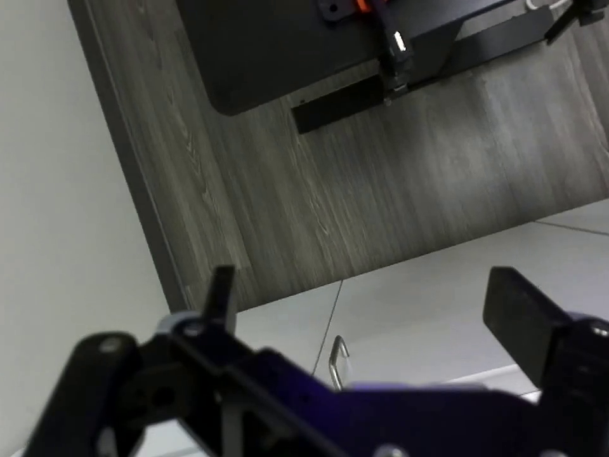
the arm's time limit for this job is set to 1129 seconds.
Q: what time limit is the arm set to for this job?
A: 1129 seconds
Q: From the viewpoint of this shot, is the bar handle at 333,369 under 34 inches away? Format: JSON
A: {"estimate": true}
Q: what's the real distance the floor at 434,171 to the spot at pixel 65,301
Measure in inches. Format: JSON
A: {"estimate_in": 39.4}
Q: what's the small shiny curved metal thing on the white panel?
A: a cabinet handle
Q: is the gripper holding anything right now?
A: no, there's nothing visible between its black fingers.
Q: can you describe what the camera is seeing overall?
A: the camera looks down at a grey wood-look floor between a white wall and some white cabinet fronts. a dark table with a metal leg is at the top, and black gripper parts fill the bottom of the view.
